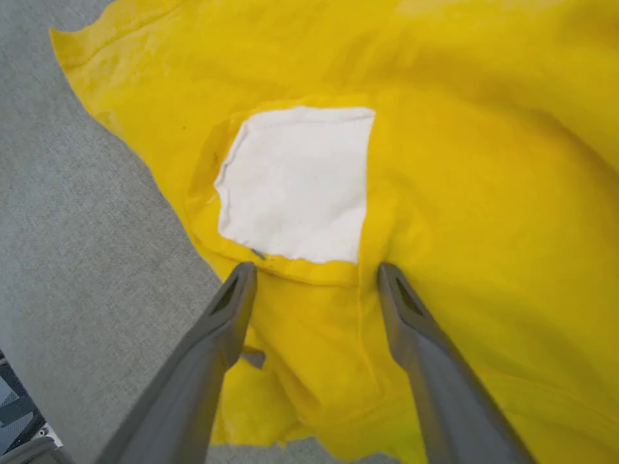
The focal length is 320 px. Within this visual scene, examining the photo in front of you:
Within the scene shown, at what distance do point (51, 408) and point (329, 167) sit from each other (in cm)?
17.2

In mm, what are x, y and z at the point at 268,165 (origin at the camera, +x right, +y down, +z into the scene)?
(-16, -26, 123)

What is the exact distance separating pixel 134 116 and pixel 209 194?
1.94 inches

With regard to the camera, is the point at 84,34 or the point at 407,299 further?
the point at 84,34

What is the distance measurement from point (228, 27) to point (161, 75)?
0.116 ft

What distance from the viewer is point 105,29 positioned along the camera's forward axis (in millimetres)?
147

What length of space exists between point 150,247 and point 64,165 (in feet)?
0.200

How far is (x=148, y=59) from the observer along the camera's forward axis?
139 millimetres

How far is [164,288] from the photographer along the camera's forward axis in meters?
0.135

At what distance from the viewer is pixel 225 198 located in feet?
0.408

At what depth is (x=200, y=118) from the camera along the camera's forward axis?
132mm

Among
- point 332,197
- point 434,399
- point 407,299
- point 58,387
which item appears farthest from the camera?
point 58,387

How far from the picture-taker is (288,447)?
0.122 metres

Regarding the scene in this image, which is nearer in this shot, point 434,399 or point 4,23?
point 434,399

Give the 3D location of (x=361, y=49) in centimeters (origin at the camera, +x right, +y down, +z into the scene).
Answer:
(1.9, -6.6, 11.4)

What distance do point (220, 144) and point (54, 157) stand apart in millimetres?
87

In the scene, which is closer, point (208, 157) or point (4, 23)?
point (208, 157)

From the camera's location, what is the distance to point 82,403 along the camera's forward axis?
14.2cm

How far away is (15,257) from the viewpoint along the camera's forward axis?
155 millimetres

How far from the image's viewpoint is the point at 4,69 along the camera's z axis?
0.525 ft

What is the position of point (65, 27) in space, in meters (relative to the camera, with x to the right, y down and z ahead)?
(-0.120, -0.101, 0.152)

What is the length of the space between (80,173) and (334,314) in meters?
0.132

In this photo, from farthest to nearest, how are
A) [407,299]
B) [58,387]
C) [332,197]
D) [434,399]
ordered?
[58,387], [332,197], [407,299], [434,399]
